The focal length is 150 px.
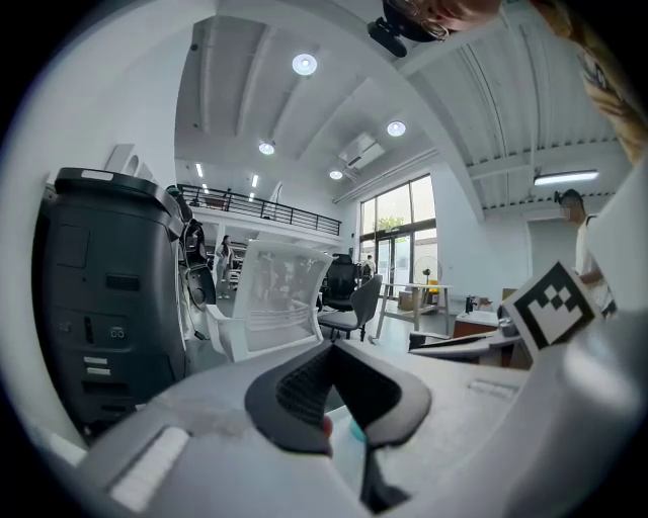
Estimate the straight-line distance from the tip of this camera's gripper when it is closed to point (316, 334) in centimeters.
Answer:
75.0

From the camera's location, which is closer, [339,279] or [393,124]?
[339,279]

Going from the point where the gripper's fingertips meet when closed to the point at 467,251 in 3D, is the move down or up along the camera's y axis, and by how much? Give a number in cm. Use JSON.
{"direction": "up", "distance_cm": 29.1}

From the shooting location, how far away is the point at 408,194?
170.69 inches

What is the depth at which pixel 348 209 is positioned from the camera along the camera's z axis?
616.6cm

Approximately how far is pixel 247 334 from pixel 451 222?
447.4 cm

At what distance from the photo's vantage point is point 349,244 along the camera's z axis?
5.969 m

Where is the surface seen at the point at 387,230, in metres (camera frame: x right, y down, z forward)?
(2.084, -1.086, 5.001)

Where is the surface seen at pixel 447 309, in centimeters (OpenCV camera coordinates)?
(157.2, 62.3, 165.0)

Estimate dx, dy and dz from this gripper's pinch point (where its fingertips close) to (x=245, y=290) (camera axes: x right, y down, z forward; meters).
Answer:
(-0.303, 0.053, 0.402)

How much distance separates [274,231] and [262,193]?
5.427ft

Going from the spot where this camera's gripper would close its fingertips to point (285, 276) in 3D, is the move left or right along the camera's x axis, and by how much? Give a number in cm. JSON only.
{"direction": "left", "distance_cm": 18.2}

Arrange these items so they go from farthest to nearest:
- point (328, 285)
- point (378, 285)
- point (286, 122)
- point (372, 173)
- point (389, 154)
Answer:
1. point (372, 173)
2. point (389, 154)
3. point (286, 122)
4. point (328, 285)
5. point (378, 285)

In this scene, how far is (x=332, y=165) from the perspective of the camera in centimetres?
530.9

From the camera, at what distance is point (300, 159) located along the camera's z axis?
5095 mm

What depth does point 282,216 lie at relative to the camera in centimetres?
541.7

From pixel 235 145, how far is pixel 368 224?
218.13 inches

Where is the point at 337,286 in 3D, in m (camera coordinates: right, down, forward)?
(0.158, 0.367, 2.187)

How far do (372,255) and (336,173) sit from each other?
3.274m

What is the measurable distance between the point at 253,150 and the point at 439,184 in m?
5.916

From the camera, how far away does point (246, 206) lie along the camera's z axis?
4776 mm

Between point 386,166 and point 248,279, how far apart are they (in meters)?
5.323

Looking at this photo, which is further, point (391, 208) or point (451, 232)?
point (391, 208)

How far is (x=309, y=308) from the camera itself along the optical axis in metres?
0.799

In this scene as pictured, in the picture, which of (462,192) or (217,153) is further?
(217,153)

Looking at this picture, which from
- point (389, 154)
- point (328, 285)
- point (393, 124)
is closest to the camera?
point (328, 285)

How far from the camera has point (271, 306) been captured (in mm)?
619
